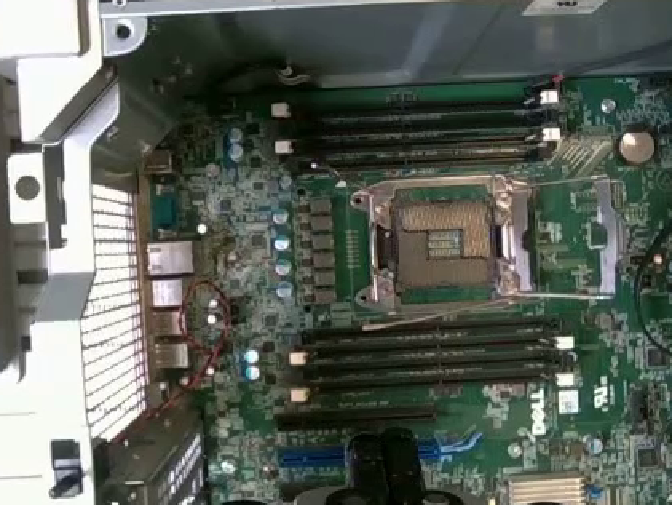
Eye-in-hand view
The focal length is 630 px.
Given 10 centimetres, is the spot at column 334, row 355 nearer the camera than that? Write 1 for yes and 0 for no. 0
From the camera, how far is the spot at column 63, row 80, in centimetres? The spot at column 63, row 80 sits about 21.1 centimetres away.
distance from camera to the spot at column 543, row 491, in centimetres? The camera is 35.4 centimetres from the spot at column 543, row 491.
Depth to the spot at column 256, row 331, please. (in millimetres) Depth: 359 millimetres.
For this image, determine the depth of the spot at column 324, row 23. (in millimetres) Roughly 238 millimetres from the viewpoint.
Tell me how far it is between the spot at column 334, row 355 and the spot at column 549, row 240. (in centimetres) Approximately 13.9 centimetres.
